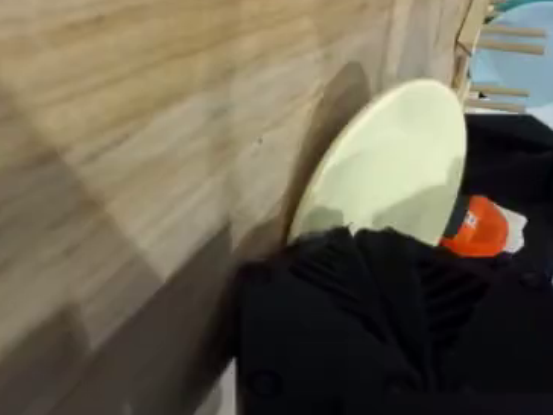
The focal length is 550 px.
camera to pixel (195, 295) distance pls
About 0.136 metres.
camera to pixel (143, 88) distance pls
About 0.096 metres.
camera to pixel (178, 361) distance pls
About 0.137 metres.
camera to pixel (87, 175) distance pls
About 0.087 metres.
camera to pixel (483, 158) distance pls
About 0.300 metres.
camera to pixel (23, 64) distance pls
About 0.070 metres.
